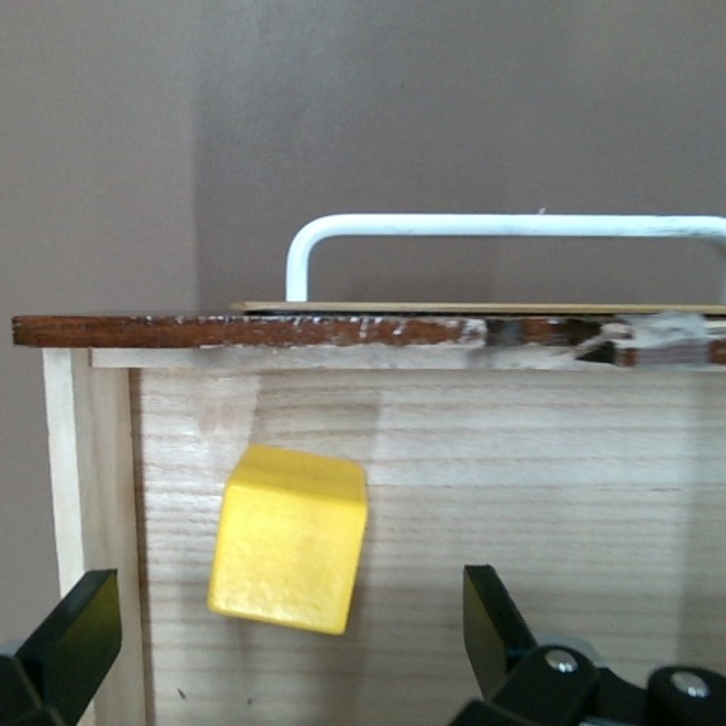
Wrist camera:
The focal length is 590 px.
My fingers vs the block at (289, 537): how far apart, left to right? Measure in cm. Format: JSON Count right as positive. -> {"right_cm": -0.3}
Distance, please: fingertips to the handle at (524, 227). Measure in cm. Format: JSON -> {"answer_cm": 13.5}
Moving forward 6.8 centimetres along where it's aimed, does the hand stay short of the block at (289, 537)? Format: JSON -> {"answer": false}
